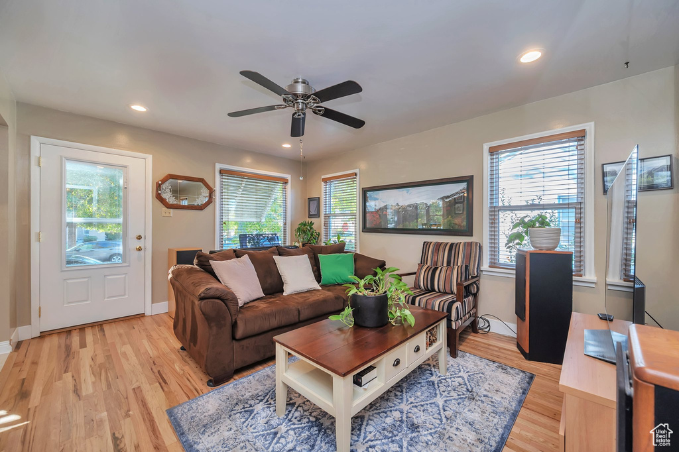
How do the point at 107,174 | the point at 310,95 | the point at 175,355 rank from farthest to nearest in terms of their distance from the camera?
1. the point at 107,174
2. the point at 175,355
3. the point at 310,95

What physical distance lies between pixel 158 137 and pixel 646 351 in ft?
15.3

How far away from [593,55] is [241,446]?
3517mm

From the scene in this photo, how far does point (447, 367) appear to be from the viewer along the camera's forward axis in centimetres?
231

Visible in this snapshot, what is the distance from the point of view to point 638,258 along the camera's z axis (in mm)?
935

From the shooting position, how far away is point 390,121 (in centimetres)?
337

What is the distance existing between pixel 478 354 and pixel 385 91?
8.71ft

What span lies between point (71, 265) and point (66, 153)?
51.1 inches

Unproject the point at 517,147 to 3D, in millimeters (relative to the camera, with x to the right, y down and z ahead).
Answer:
(1926, -850, 2934)

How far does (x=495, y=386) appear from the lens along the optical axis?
80.3 inches

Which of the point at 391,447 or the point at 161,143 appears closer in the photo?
the point at 391,447

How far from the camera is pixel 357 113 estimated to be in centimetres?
312

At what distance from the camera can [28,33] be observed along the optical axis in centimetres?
182

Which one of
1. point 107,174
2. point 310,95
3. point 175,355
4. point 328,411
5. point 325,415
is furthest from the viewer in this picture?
point 107,174

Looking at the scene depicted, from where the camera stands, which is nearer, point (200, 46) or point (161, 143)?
point (200, 46)

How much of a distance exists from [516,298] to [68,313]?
4.94 m

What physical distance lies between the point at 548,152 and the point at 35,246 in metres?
5.51

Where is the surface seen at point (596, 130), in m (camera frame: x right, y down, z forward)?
(2.34, -0.87, 2.47)

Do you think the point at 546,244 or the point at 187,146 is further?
the point at 187,146

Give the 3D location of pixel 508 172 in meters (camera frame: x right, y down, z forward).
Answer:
(1.89, -0.60, 3.03)

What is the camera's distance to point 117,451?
1452 millimetres

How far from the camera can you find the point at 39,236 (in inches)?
116

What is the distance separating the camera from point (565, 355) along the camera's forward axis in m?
1.27
